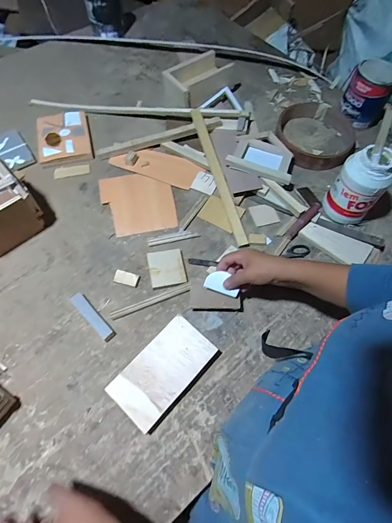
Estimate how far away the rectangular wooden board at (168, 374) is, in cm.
52.7
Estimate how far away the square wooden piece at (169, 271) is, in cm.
62.1
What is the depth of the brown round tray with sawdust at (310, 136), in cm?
79.7
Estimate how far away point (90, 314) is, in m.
0.560
